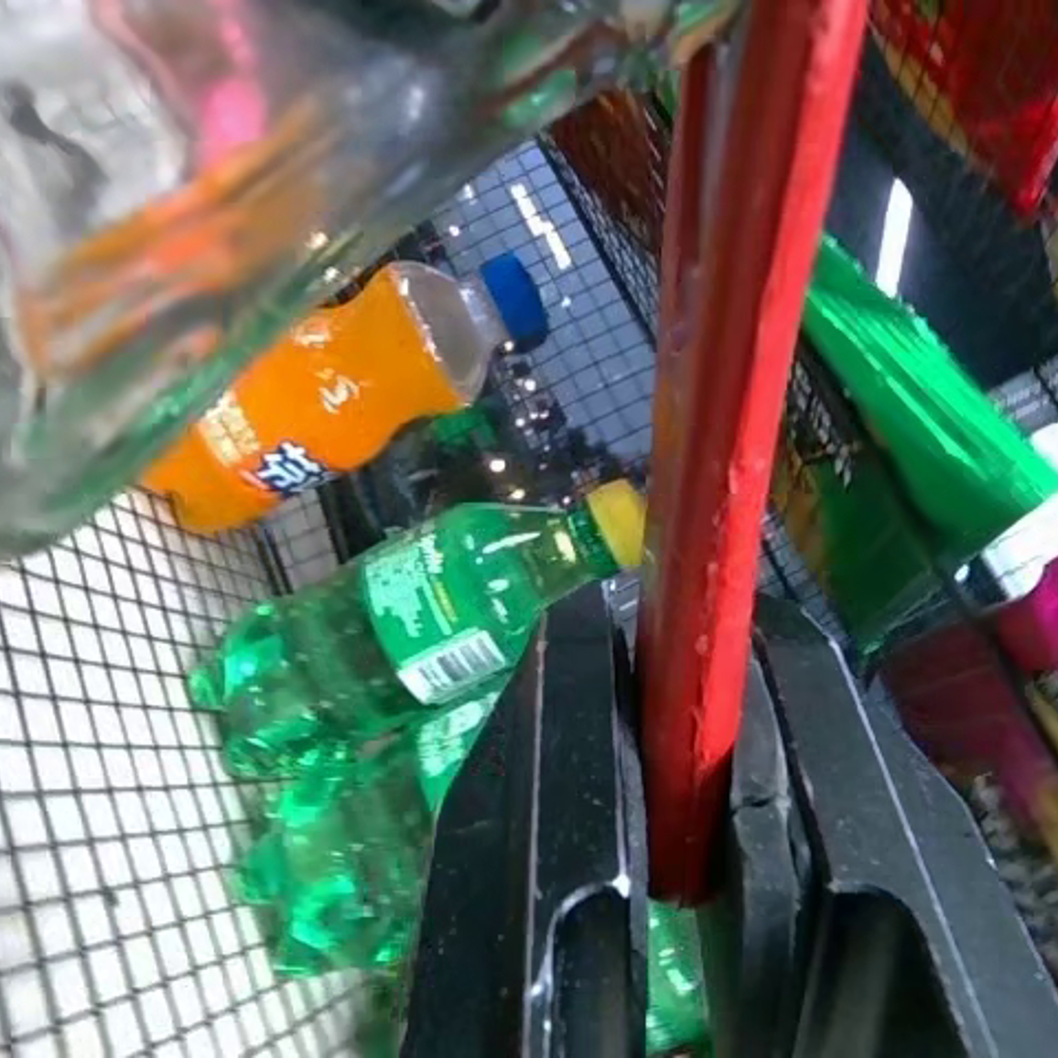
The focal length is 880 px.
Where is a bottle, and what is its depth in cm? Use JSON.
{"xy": [386, 358], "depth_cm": 30.4}
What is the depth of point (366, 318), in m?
0.303
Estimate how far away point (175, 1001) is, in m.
0.212
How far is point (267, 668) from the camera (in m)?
0.280
